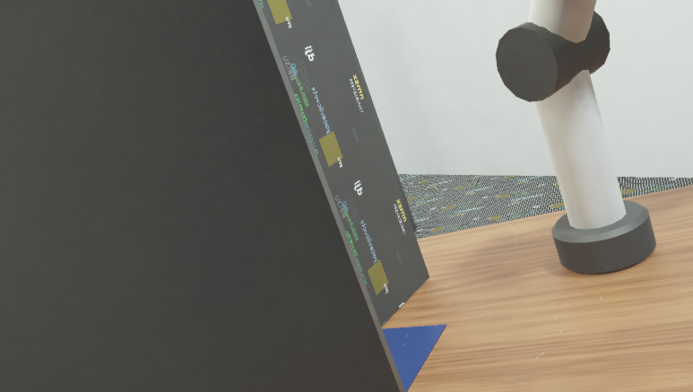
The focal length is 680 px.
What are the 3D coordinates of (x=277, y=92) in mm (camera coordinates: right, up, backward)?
(-22, 33, -218)

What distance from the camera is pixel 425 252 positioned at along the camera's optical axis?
717 millimetres

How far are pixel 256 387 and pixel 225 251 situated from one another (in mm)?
55

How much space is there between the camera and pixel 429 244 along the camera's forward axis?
28.92 inches

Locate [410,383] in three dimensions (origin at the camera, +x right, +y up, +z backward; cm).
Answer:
(4.6, -13.4, -48.6)

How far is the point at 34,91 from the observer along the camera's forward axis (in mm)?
228

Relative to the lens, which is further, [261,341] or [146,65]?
[261,341]

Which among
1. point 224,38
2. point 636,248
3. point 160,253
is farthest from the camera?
point 636,248

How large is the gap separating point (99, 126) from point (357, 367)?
4.86 inches

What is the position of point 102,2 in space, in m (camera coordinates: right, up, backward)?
(-0.078, 0.062, -0.216)

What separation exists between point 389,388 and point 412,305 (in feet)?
1.197

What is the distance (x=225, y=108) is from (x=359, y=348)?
9.7 centimetres

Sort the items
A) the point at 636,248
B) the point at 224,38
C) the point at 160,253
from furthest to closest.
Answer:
the point at 636,248
the point at 160,253
the point at 224,38

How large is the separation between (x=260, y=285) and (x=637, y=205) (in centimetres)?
41.4

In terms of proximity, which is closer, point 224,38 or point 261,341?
point 224,38

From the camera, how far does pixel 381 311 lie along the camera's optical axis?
586mm

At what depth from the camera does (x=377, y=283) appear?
586 millimetres

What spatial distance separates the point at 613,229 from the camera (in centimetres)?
52.9

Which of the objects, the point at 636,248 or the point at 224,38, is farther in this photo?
the point at 636,248

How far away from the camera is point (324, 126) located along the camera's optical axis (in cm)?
55.5

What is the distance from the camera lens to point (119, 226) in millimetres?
239

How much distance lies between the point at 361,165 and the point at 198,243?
0.359 metres

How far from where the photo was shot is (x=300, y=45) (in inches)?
21.42
